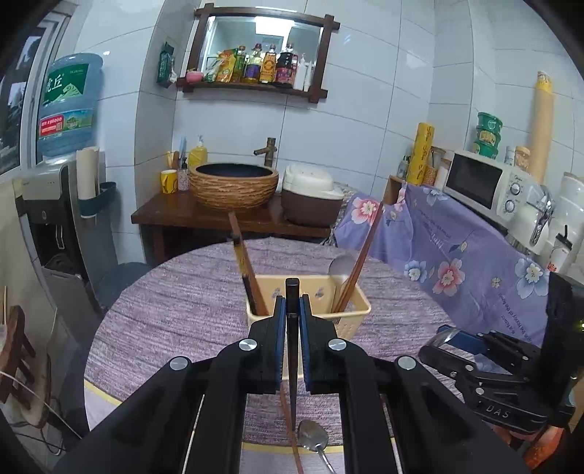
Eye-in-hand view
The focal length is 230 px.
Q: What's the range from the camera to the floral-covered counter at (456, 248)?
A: 71.2 centimeters
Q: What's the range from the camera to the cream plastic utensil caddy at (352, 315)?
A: 23.6 centimeters
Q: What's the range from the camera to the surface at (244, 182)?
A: 74.9 centimeters
